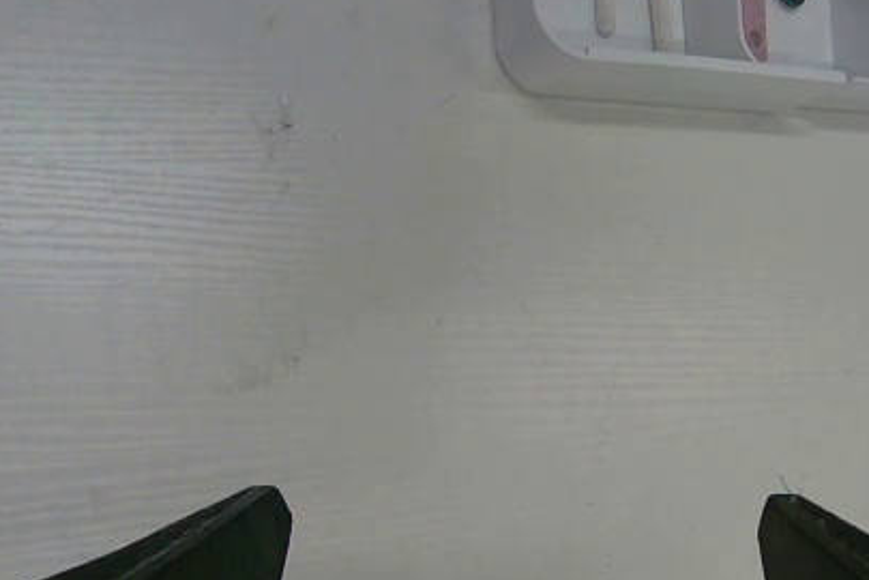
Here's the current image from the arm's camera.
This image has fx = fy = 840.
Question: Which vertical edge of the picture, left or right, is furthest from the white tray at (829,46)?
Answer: left

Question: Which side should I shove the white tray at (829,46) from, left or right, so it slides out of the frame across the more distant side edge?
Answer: right

